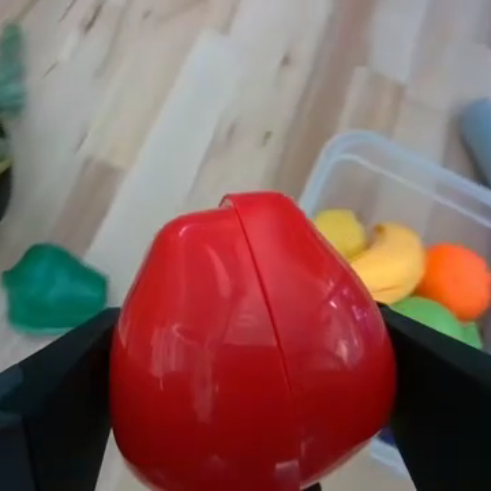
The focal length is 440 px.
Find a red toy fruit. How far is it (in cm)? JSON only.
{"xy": [253, 340], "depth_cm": 7.3}
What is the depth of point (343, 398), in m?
0.075
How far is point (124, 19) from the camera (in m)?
0.350
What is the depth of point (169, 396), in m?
0.075
